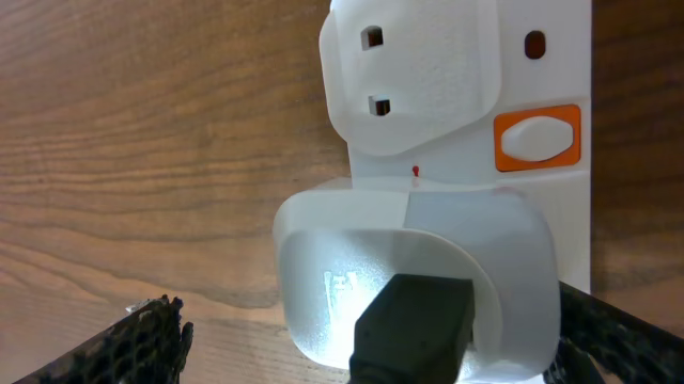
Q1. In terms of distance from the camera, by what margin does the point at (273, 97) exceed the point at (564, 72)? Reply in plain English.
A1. The camera's distance to the point at (273, 97) is greater than its distance to the point at (564, 72) by 6.4cm.

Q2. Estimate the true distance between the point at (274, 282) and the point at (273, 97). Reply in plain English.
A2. The point at (273, 97) lies at a distance from the point at (274, 282) of about 8.9cm.

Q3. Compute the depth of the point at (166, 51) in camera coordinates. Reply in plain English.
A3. The point at (166, 51) has a depth from the camera of 16.8cm.

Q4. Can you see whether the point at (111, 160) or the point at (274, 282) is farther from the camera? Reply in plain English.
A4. Checking the point at (111, 160) against the point at (274, 282), the farther from the camera turns out to be the point at (111, 160).

